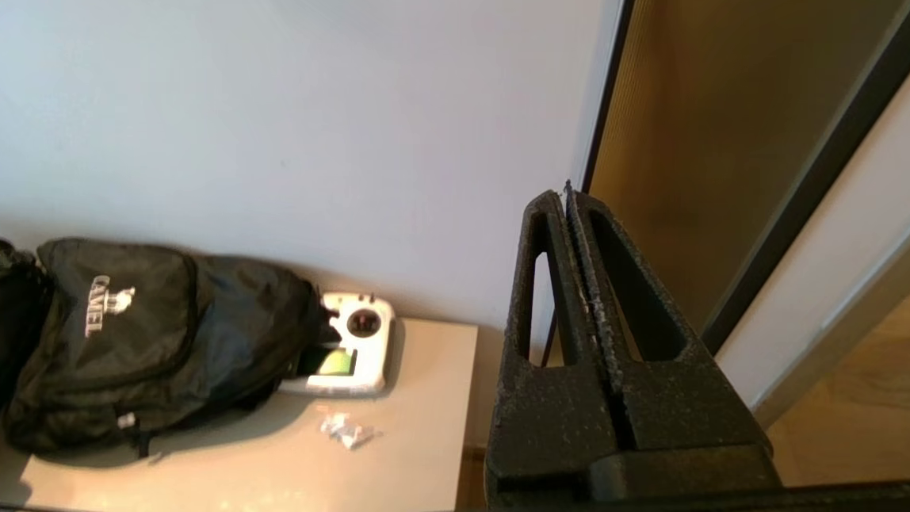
Quick check: width of the backpack at pixel x=180, y=330? (in centimetres) Digits only.
35.8

